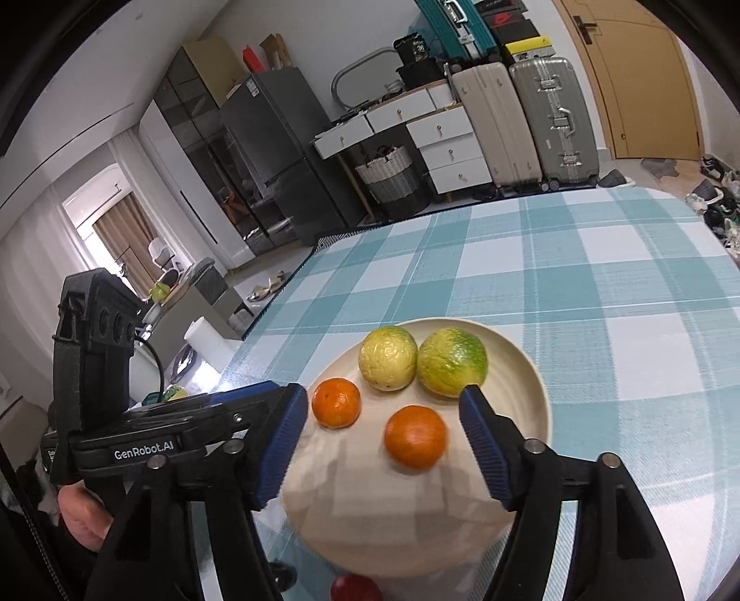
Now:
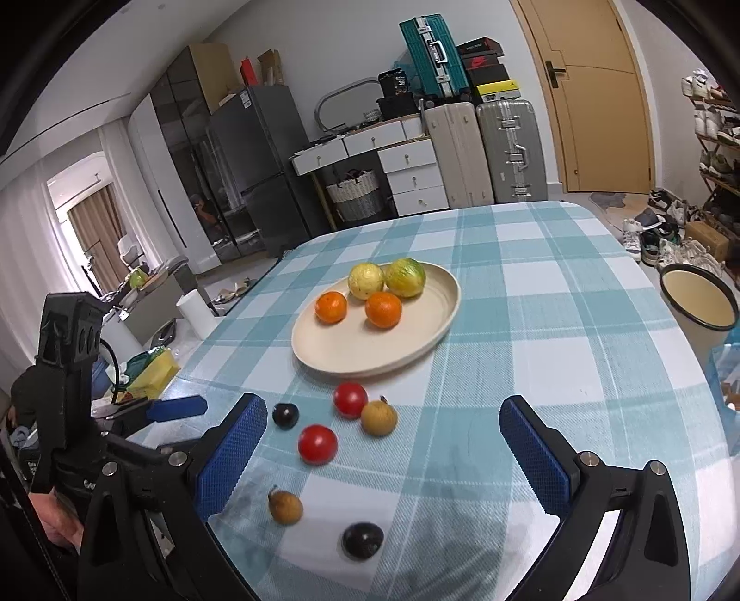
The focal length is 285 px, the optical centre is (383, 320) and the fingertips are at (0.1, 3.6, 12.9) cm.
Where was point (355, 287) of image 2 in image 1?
[370, 378]
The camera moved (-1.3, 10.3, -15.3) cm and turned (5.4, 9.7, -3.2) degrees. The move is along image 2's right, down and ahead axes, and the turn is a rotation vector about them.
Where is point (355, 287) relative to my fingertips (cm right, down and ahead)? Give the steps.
In image 1: (370, 378)
Lens distortion: small
With the camera's turn undone = (370, 378) rotated by (-5.4, -9.7, 3.2) degrees = (316, 406)
Shift in y = 406 − 287 = 119 px
Pixels from centre = 406 − 320 = 86 px
Depth = (focal length × move down − pixels from centre × move ahead) / shift = (285 × 10.3 − 86 × (-15.3)) / 119 = (2935.5 − (-1315.8)) / 119 = 4251.3 / 119 = 35.7 cm
Right of the camera = (x − centre x) × depth / focal length = (355 − 383) × 35.7 / 285 = -3.5 cm
Down from the camera = (y − centre y) × depth / focal length = (287 − 320) × 35.7 / 285 = -4.1 cm
Offset = (right, down, depth) − fingertips = (-3.5, -4.1, 35.7) − (0.1, 3.6, 12.9) = (-3.6, -7.7, 22.8) cm
Between the fingers? no
